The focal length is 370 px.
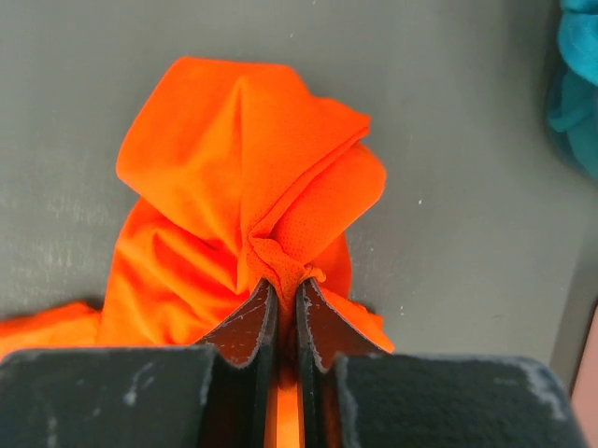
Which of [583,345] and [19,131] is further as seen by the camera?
[583,345]

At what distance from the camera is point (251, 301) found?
0.105 metres

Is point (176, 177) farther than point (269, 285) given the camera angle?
Yes

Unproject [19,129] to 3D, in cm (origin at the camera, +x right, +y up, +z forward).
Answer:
(-18.3, 6.4, 23.7)

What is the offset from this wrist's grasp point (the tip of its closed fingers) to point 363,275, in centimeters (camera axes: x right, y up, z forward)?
(5.3, -1.7, 13.1)

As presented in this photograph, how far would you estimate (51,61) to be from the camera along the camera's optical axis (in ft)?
0.771

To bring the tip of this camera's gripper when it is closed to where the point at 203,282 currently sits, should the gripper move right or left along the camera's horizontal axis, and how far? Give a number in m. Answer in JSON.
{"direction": "left", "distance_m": 0.054}

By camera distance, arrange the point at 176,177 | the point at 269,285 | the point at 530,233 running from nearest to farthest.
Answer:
the point at 269,285
the point at 176,177
the point at 530,233

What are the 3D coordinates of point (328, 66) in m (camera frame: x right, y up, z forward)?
(0.021, 0.114, 0.258)

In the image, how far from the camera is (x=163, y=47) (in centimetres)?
24.3

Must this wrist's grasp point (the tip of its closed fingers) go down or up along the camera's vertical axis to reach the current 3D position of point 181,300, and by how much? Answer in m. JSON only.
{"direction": "down", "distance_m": 0.026}

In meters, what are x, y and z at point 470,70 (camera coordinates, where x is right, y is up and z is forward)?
(0.128, 0.117, 0.272)

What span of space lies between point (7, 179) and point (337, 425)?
0.290 m

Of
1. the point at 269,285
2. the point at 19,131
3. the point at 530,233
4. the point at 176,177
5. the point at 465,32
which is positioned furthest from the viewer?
the point at 530,233

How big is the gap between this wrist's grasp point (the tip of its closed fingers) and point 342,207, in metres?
0.037

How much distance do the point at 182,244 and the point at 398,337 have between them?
0.598 feet

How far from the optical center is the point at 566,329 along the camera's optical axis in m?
0.310

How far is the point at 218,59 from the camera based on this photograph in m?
0.249

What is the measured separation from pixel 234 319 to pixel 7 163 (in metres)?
0.237

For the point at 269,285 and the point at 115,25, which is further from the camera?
the point at 115,25

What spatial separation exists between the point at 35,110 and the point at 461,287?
33.1 cm

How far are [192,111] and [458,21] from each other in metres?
0.206

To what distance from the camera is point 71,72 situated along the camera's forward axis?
23.7 centimetres

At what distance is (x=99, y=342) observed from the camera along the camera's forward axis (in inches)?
9.59

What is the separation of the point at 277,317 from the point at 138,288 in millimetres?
173

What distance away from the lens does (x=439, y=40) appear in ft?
0.873

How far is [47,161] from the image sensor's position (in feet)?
0.792
